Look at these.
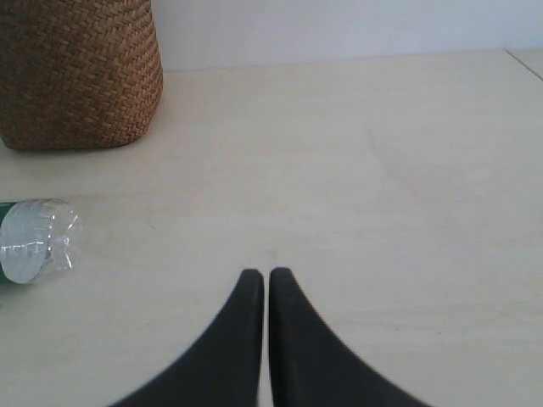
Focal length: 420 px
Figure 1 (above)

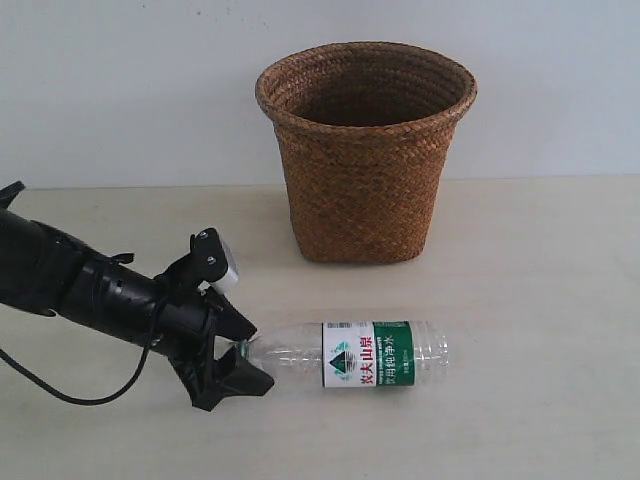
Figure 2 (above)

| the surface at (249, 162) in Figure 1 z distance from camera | 448 mm |
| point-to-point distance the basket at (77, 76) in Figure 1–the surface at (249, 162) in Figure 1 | 189 mm |
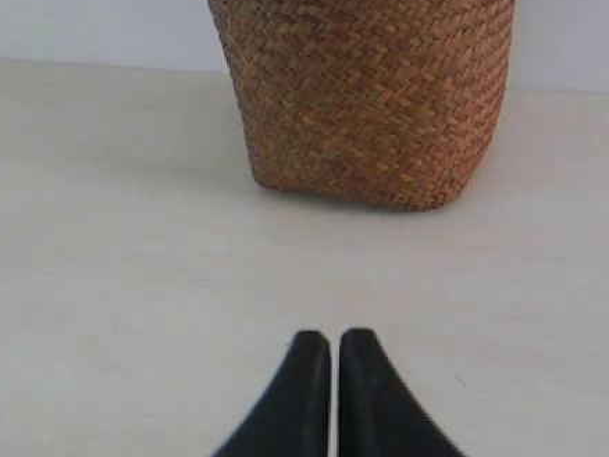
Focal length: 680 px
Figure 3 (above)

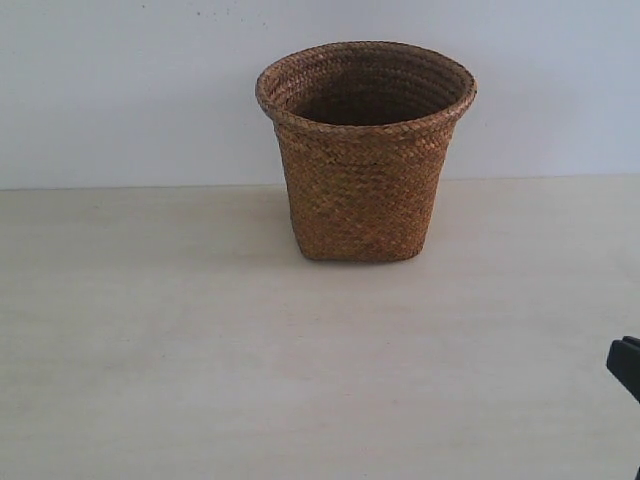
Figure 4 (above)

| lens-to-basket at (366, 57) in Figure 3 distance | 399 mm |
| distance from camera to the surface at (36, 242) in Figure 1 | 306 mm |
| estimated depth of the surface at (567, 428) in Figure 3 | 321 mm |
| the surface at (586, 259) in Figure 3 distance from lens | 417 mm |
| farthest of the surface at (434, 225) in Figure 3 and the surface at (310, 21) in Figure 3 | the surface at (434, 225) in Figure 3 |
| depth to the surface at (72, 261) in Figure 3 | 496 mm |
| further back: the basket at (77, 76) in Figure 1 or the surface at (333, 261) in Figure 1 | the basket at (77, 76) in Figure 1 |
